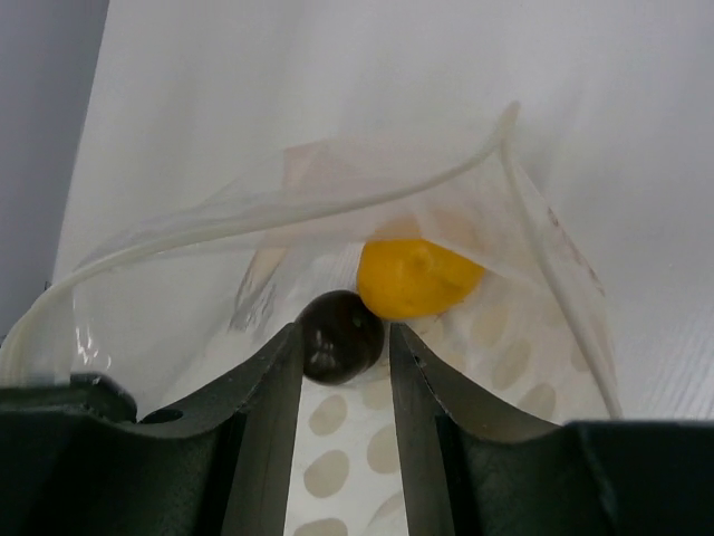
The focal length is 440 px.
Which is further into the scene, the spot at (479, 420) or the bag near (502, 347)?
the bag near (502, 347)
Which has more distance from the camera: the spot at (290, 279) or the spot at (629, 163)?
the spot at (290, 279)
Could you estimate how far the small dark round fruit near (337, 341) is from the camera? Say it as you would aloud.
twenty-seven centimetres
Compute the depth of the yellow lemon near (418, 278) in camera coordinates. Say it as you would aloud.
twenty-six centimetres
depth from camera for the spot at (173, 233)
Say it as you would aloud.
forty-two centimetres
Depth check: which is nearer the camera, the spot at (697, 168) or the spot at (60, 105)?
the spot at (697, 168)
What's the z-distance of the spot at (224, 363) from the camera? Say it as you would aloud.
thirty-nine centimetres
Kindly provide the distance between the bag near (502, 347) and the small dark round fruit near (337, 341). Say it as you would aloud.
eleven centimetres
